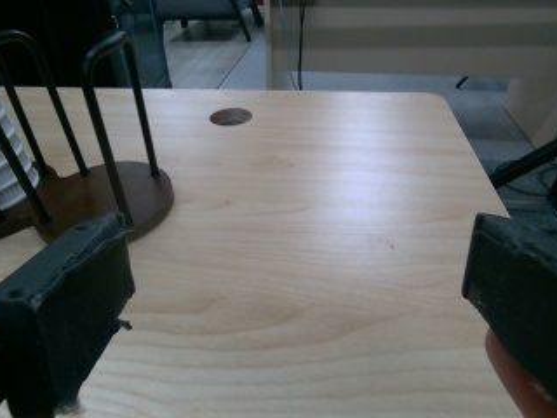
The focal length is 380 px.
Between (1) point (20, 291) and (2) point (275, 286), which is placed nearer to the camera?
(1) point (20, 291)

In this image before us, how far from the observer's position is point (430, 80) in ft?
7.646

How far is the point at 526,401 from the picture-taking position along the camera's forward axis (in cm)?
7.7

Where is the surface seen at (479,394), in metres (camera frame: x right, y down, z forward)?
(0.097, 0.089, 0.185)

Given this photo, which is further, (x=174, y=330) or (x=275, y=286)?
(x=275, y=286)

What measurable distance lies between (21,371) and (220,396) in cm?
14.2

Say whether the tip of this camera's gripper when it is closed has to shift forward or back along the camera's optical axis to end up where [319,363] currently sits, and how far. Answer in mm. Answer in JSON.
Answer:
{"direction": "forward", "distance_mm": 86}

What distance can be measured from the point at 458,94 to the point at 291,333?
230.2 centimetres

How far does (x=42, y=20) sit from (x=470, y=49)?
148.9 cm

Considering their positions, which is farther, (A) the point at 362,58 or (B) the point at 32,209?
(A) the point at 362,58

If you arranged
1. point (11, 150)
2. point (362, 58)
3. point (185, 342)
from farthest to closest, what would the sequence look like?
point (362, 58), point (11, 150), point (185, 342)

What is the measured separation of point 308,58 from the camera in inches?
58.35

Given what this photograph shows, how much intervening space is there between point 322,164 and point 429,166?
9.5 cm

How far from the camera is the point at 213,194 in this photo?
12.53 inches

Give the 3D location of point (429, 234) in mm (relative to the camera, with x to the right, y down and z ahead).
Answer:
(108, 18, 275)

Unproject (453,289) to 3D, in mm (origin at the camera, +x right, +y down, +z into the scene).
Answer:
(107, 50, 235)

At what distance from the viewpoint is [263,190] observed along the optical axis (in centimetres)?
32.1

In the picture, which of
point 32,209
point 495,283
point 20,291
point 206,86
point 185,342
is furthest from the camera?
point 206,86

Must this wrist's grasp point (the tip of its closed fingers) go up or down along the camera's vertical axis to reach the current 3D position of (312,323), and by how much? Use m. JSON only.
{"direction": "down", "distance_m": 0.059}

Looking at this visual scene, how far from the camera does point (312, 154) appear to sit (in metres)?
0.369

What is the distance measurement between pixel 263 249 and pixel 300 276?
34mm

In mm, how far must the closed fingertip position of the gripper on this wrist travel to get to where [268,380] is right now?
113

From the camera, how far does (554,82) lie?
1.560 meters

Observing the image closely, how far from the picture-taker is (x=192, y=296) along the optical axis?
0.233 m

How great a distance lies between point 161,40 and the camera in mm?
1984

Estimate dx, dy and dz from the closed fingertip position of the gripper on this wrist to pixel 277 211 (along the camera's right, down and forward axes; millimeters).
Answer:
(-6, -4, 186)

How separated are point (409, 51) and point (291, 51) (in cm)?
44.3
